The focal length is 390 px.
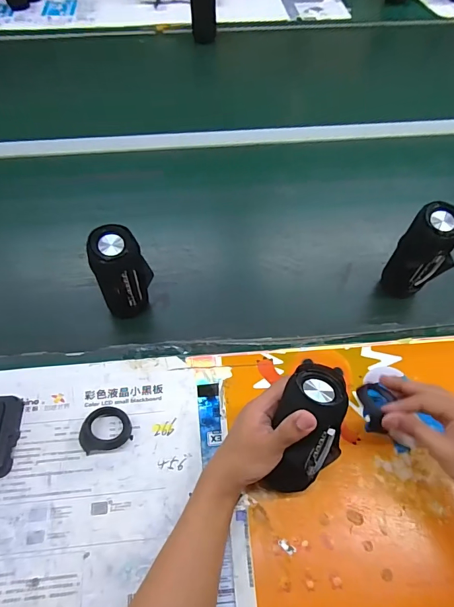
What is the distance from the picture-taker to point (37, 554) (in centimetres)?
40.8

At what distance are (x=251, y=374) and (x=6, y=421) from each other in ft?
1.09

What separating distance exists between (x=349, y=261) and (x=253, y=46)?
1.13 m

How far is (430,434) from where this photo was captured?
0.41 m

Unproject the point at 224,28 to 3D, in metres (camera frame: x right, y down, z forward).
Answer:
(-0.010, -0.767, 1.232)

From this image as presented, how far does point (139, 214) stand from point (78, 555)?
0.70m

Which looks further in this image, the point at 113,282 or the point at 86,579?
the point at 113,282

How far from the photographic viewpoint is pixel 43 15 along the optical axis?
4.223 ft

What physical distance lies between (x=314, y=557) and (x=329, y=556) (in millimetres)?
18

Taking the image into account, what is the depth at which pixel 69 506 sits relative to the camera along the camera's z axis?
1.443 feet

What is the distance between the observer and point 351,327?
687 mm

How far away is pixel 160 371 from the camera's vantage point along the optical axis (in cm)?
55.2

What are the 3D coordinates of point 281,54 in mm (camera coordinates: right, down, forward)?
(189, -849, 1494)

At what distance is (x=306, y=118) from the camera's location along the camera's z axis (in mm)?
1654

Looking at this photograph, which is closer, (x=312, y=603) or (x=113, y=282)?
(x=312, y=603)

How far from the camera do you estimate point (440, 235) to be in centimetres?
54.2

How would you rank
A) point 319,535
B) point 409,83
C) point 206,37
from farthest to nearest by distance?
point 409,83, point 206,37, point 319,535

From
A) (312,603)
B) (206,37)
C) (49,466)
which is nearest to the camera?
(312,603)

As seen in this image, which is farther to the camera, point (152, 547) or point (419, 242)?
point (419, 242)

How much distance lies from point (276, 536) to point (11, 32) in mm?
1472

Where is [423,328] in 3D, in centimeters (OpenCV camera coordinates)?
(29.9, 4.2, 59.6)

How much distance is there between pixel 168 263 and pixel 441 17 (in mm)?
1293

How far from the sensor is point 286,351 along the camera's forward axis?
57.4cm
